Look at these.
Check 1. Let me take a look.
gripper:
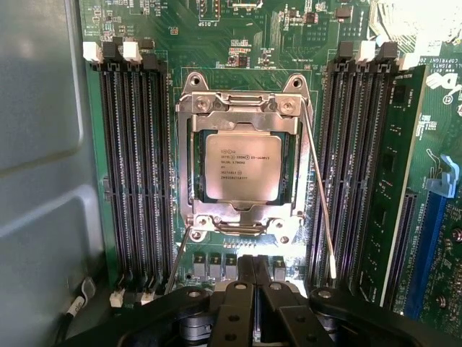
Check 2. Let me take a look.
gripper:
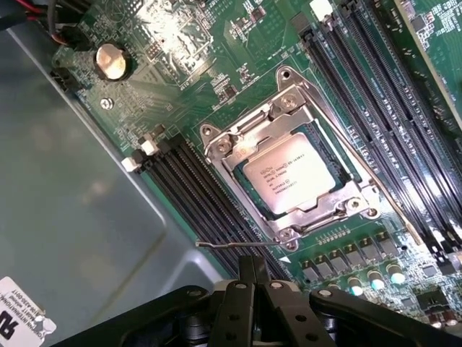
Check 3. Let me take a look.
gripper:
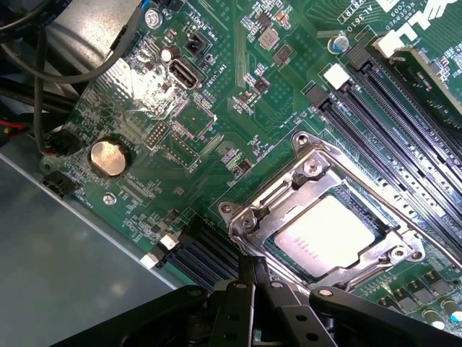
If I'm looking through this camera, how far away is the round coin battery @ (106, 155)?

6.0 in

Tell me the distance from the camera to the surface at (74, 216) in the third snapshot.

6.6 in

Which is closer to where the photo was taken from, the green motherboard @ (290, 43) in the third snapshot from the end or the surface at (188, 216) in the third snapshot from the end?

the green motherboard @ (290, 43) in the third snapshot from the end

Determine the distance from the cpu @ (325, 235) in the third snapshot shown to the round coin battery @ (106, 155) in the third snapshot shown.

5.0 in

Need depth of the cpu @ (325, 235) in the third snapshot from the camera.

6.0 in

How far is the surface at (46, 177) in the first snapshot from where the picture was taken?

5.4 in

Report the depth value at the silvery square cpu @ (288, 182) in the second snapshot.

6.6 in

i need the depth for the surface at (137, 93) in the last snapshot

5.6 in

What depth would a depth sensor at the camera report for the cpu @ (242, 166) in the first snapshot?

6.4 in

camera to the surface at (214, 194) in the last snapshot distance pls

6.3 in

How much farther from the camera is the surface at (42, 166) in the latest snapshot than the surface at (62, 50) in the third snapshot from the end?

0.9 in

